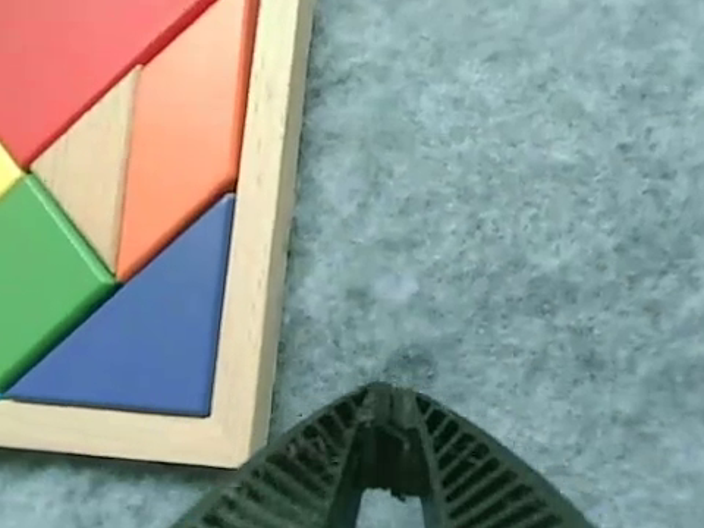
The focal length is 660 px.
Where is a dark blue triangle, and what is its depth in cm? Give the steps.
Location: (143, 329)
Edges: (116, 292), (211, 397)
Size in pixels = sqrt((211 - 116)**2 + (397 - 292)**2) = 142 px
Real size ~ 3.1 cm
Distance = focal length * real size / size in pixels = 660 * 3.1 / 142 = 14.4 cm
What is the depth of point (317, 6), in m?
0.156
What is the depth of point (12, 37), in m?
0.156
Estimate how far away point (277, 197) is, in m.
0.141
